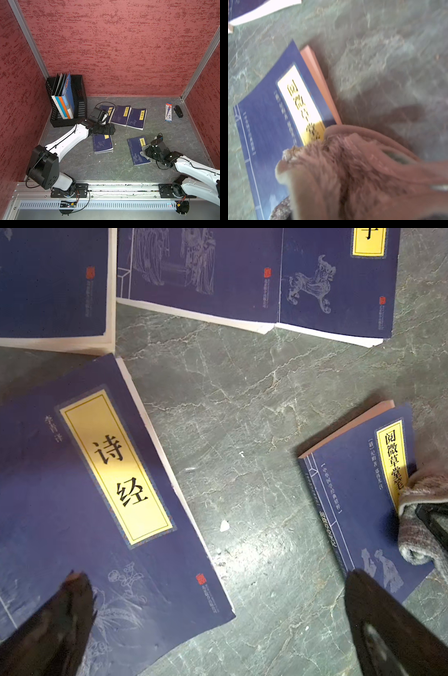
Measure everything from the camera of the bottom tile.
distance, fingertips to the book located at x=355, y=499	225 millimeters.
